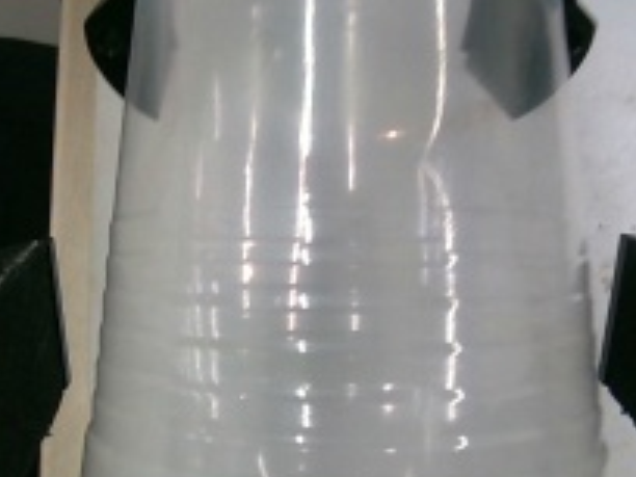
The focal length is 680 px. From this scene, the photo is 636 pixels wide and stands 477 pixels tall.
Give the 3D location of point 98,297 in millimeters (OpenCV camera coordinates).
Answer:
(-71, 19, 212)

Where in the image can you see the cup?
(335, 257)

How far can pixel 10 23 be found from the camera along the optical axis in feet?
3.265

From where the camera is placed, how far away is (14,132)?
386 mm

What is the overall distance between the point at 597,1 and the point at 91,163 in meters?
0.199

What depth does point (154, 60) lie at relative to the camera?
0.084 m

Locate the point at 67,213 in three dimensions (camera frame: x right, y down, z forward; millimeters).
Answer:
(-84, -8, 220)

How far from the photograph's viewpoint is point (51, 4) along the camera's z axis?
1011mm

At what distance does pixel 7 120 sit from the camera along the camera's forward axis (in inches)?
15.34

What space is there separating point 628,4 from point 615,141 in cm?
6.1

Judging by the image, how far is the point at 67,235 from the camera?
218 mm

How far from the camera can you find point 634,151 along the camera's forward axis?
0.806 ft

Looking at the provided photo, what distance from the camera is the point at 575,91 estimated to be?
0.830 feet
